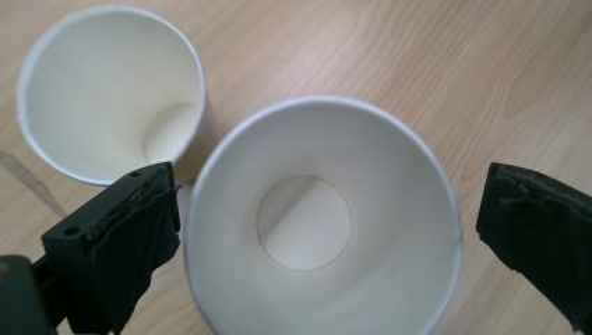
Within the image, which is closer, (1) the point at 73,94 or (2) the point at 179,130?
(1) the point at 73,94

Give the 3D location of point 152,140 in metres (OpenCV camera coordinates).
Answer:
(-0.098, -0.019, 0.208)

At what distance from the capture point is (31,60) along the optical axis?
0.399 ft

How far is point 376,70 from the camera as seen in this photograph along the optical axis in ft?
0.724

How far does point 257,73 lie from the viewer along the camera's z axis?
218mm

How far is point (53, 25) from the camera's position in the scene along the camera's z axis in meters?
0.220

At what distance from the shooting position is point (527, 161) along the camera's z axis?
8.39 inches

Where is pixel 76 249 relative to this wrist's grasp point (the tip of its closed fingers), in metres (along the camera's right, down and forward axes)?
(-0.050, 0.007, -0.059)

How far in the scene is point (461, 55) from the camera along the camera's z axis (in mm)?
224

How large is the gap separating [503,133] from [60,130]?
0.264m

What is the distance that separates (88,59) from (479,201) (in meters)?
0.243

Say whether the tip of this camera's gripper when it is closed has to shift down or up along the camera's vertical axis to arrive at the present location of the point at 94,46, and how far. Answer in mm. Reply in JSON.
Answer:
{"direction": "up", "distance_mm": 62}

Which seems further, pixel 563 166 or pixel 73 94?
pixel 563 166

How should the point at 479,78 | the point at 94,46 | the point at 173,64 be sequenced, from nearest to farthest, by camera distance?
the point at 94,46, the point at 173,64, the point at 479,78

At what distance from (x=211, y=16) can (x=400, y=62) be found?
144 mm

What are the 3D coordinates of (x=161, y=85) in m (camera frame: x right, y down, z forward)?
(-0.081, -0.049, 0.182)

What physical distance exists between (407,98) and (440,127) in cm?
3.2

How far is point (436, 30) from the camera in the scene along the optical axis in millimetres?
227

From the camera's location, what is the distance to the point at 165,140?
207mm

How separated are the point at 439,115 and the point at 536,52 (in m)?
0.094

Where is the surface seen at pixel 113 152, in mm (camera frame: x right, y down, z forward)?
(-99, -8, 164)

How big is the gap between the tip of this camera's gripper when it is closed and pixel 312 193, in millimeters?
91

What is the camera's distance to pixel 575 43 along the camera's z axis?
0.229m

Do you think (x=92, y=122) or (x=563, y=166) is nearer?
(x=92, y=122)

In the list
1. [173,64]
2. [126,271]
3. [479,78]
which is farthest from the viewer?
[479,78]

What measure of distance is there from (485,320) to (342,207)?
0.385ft

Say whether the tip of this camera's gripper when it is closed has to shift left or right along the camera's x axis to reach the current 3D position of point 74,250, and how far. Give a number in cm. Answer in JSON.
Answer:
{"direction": "left", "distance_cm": 5.0}
